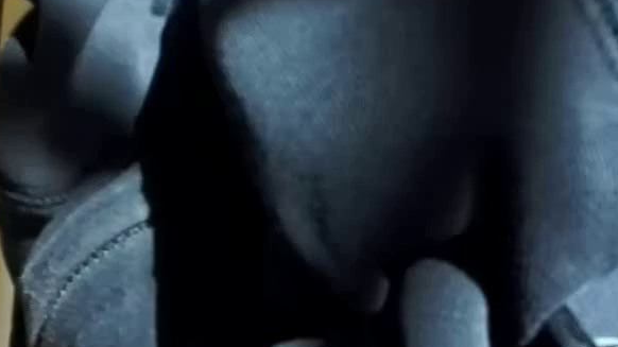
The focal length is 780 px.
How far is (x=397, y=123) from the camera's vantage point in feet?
0.458

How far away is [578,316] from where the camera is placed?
14.3 cm

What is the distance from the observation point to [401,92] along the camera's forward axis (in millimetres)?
139

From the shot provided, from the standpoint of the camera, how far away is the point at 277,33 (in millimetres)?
144

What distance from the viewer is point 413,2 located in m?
0.140

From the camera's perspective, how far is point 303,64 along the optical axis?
14.3cm
